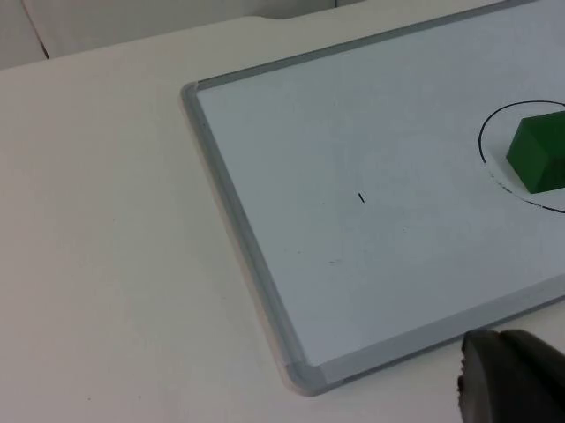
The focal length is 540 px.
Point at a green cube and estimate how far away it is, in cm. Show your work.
Position in the image: (536, 153)
Opposite edges: (535, 116), (535, 192)
Span in pixels = 192 - 116 = 76 px
Real span ≈ 6.8 cm
Depth = focal length * real span / span in pixels = 540 * 6.8 / 76 = 48.3 cm
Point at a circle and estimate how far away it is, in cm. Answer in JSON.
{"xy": [499, 127], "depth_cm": 56.3}
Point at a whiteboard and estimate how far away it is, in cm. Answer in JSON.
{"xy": [393, 233], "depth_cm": 48.3}
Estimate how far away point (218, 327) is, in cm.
43.3
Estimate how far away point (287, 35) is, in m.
0.701
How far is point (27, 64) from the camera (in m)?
0.684
